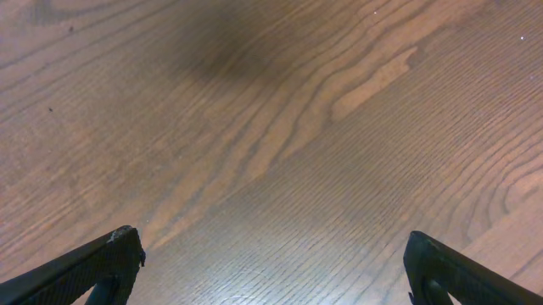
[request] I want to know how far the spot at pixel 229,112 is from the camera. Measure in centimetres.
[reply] It's roughly 28.2 centimetres from the lens.
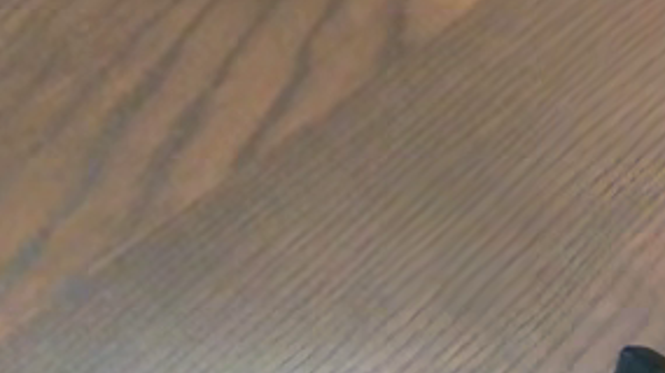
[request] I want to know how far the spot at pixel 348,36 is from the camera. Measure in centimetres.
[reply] It's roughly 28.4 centimetres from the lens.
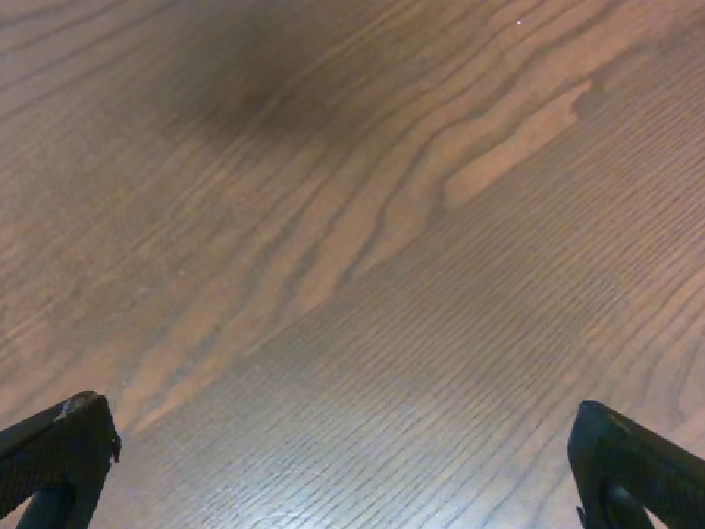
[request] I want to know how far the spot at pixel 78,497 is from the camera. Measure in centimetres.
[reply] It's roughly 8.5 centimetres from the lens.
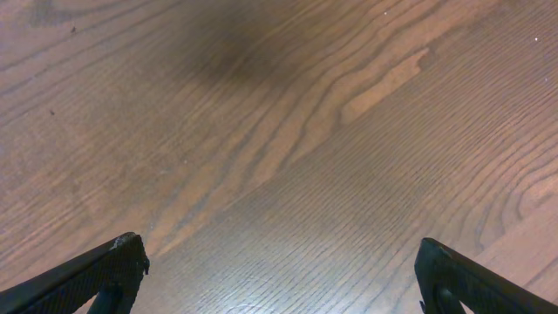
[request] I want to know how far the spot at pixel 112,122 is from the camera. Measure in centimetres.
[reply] It's roughly 27.8 centimetres from the lens.
